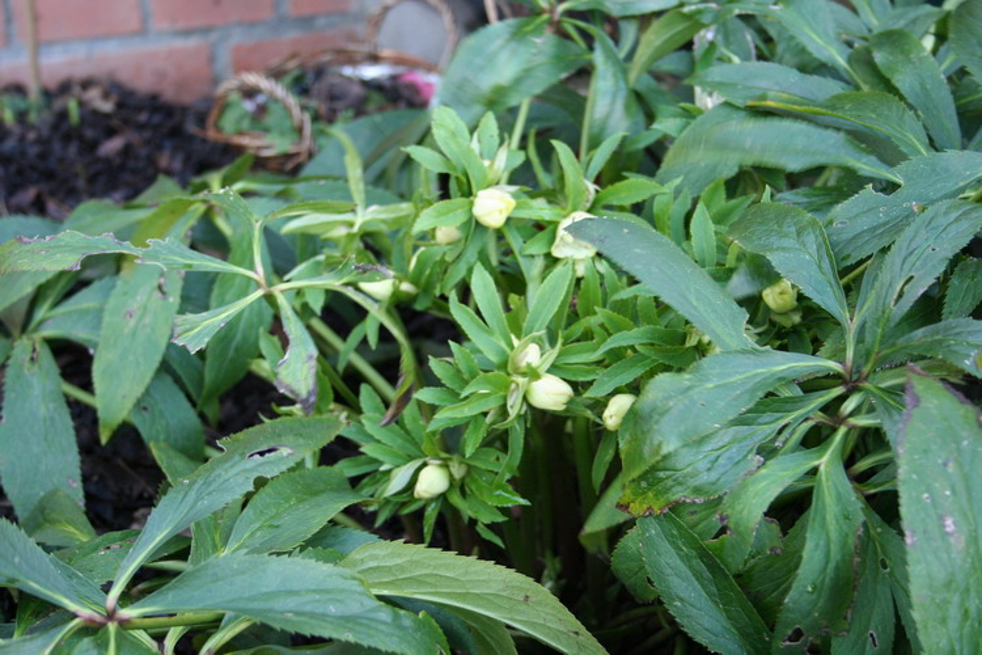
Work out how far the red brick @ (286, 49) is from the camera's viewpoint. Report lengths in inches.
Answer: roughly 79.2 inches
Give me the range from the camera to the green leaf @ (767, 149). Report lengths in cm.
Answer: roughly 102.8 centimeters
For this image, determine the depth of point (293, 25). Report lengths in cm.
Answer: roughly 201.4 centimeters
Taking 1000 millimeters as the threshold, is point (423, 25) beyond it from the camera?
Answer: yes
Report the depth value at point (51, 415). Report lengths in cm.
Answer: roughly 113.5 centimeters
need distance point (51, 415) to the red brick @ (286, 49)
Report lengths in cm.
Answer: roughly 99.5 centimeters
